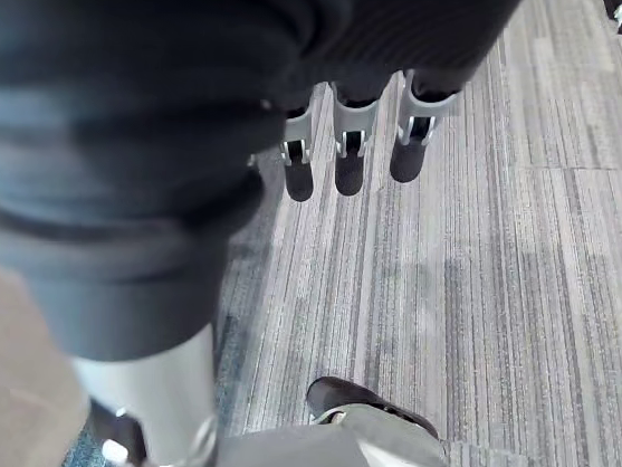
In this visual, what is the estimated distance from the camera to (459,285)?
60.8 centimetres

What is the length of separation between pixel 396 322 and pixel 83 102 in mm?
595

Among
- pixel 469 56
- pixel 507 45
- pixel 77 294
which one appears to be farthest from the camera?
pixel 507 45

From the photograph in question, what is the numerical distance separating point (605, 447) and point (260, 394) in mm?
481

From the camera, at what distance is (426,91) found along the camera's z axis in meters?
0.127

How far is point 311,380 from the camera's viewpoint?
0.564 metres

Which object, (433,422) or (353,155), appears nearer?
(353,155)

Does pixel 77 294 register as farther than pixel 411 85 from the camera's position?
No

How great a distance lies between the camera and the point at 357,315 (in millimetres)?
602

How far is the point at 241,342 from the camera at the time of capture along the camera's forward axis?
1.973 ft

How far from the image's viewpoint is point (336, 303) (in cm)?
61.5

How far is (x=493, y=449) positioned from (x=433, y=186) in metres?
0.434

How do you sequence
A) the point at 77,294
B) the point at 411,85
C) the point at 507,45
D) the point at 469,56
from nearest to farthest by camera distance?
1. the point at 77,294
2. the point at 469,56
3. the point at 411,85
4. the point at 507,45

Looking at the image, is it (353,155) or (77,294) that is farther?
(353,155)

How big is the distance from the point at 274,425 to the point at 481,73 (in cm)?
81.5

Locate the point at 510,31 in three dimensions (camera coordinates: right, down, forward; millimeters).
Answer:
(449, -456, 854)

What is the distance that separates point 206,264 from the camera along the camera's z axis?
0.066m

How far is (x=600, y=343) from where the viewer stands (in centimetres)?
55.2

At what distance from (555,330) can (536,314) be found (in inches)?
1.24

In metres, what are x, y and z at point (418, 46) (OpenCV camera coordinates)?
(0.022, -0.039, 0.077)

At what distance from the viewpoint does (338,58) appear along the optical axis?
0.075 m

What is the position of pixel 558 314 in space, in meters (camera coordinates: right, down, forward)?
(0.378, 0.125, 0.576)

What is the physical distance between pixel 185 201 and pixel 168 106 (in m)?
0.016
